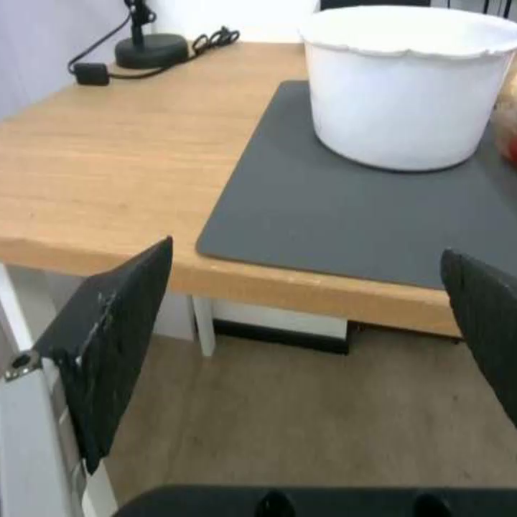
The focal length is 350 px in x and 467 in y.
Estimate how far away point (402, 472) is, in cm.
95.2
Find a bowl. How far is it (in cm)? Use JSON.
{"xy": [408, 87], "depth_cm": 30.1}
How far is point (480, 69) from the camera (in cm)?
29.6
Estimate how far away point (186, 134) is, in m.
0.434
